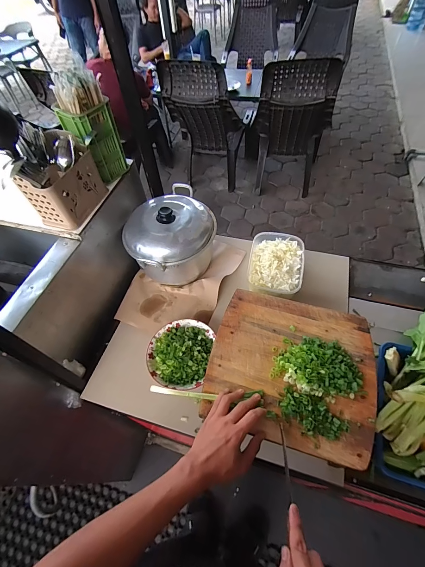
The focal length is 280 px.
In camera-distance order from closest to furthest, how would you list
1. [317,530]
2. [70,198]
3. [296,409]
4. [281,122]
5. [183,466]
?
[183,466], [296,409], [70,198], [317,530], [281,122]

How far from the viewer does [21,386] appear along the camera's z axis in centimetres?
58.1

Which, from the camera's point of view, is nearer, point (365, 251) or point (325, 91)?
point (325, 91)

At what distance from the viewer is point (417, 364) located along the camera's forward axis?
580mm

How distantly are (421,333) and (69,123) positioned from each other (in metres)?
0.914

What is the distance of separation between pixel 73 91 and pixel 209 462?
2.376 ft

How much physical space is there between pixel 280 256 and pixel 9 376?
2.250ft

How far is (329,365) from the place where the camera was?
50.8 centimetres

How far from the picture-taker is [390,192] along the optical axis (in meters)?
2.400

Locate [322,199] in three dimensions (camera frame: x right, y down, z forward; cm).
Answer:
(95.9, -72.5, 239.0)

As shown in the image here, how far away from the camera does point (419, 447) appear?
0.527 meters

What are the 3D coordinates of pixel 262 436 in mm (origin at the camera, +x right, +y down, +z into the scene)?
(84, 257, 464)

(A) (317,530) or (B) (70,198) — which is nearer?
(B) (70,198)

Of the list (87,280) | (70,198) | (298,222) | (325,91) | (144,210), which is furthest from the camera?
(298,222)

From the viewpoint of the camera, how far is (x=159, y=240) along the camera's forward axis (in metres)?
0.694

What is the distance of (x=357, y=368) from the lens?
512 millimetres

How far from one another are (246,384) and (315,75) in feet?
6.080

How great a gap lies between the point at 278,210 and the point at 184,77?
1193 millimetres

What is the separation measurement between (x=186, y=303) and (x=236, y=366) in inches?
11.95

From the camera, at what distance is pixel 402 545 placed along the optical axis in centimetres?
112.2

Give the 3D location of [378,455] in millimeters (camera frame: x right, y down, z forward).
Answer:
(322, 333, 532)

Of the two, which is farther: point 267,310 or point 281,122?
point 281,122

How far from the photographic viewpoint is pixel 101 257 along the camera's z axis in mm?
725
